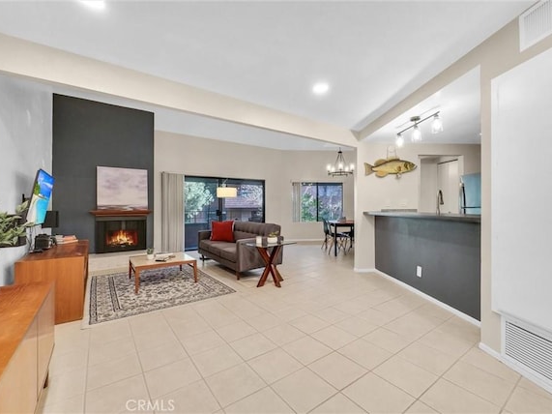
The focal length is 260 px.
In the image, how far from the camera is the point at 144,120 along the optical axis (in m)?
5.54

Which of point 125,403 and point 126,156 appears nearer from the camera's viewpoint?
point 125,403

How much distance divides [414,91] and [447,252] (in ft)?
6.48

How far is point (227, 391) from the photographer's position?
5.58 feet

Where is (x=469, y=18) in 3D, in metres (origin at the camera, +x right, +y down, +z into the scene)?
(1.47, -1.43, 1.91)

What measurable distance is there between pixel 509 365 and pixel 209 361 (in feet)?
7.54

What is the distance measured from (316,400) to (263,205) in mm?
6643

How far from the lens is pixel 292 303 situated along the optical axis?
319 centimetres

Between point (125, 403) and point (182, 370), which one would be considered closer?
point (125, 403)

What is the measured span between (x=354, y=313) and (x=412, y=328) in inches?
23.1

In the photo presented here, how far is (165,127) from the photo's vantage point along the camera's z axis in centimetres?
628

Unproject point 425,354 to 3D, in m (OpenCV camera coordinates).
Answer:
(1.23, 1.21, 2.07)

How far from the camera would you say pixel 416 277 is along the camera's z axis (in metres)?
3.53

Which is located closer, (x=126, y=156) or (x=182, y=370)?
(x=182, y=370)

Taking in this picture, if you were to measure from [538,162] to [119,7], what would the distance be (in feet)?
10.3

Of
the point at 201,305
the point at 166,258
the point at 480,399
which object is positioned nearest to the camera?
the point at 480,399

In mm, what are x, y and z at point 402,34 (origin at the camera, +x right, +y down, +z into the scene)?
(1044, -1422, 2084)

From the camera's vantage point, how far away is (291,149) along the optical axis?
326 inches

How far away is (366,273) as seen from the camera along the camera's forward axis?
4518 mm

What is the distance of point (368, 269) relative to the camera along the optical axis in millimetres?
4618

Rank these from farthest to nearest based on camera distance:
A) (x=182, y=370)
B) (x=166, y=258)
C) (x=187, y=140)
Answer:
(x=187, y=140) > (x=166, y=258) > (x=182, y=370)

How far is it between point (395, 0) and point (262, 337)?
287cm

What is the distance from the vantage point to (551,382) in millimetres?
1648
